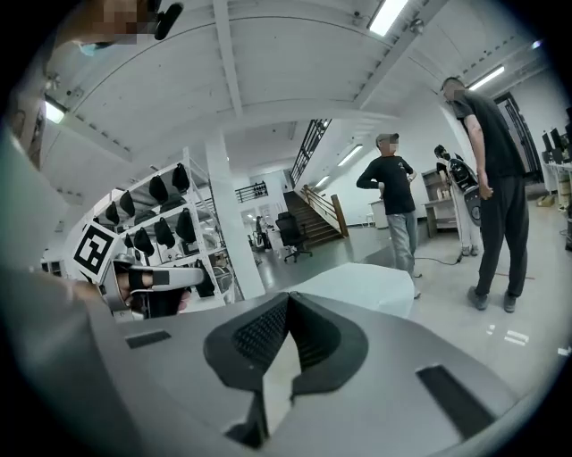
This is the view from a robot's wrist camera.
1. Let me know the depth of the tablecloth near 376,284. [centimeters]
54.0 cm
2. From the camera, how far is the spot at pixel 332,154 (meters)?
3.867 m
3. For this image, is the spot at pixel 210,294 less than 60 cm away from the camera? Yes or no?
no
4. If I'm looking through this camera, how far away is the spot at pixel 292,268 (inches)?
99.3 in
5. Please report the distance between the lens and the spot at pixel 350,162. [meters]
4.172 m
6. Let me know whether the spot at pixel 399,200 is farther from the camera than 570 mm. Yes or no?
yes
